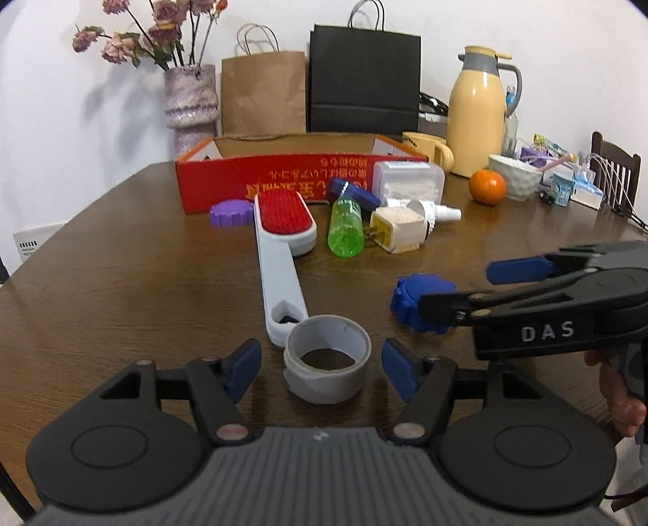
Please tell me the depth of pixel (123, 343) as seen from the camera. No need to be exact. Answer in a sentence.

The distance from the camera to pixel (123, 343) comes out to 172 millimetres.

Looking at this photo, what's the depth of pixel (270, 24)? No need to be exact. Answer in a sentence.

Measured from the camera, pixel (270, 24) is 559 millimetres away.

Does pixel (524, 170) or pixel (132, 282) sit farther from the camera? Answer in a sentence.

For pixel (524, 170) versus pixel (132, 282), the deeper object is pixel (524, 170).

